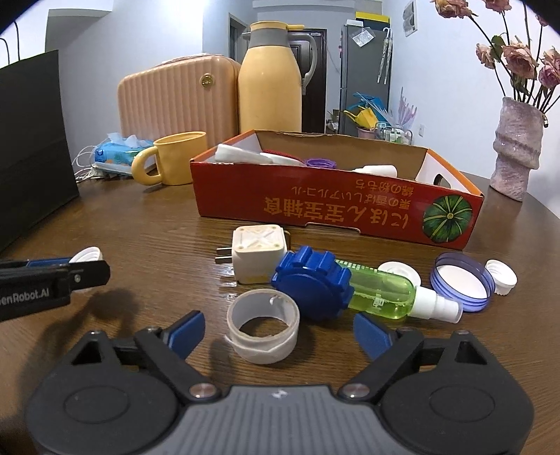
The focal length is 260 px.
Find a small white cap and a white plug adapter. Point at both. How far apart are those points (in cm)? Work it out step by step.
Small white cap: pixel (501, 276), depth ≈ 18.7 cm
White plug adapter: pixel (257, 257), depth ≈ 19.6 cm
Gap in the image plane ≈ 23.5 cm
Depth gap = 19.6 - 18.7 = 0.9 cm
Straight-line distance = √(gap in the image plane² + depth gap²) = √(23.5² + 0.9²) = 23.5 cm
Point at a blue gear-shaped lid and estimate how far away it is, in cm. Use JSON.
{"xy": [313, 285], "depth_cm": 15.3}
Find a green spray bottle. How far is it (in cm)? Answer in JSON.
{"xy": [389, 292], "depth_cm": 16.5}
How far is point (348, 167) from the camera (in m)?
0.442
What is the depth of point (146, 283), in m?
0.208
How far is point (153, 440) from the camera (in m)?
0.036
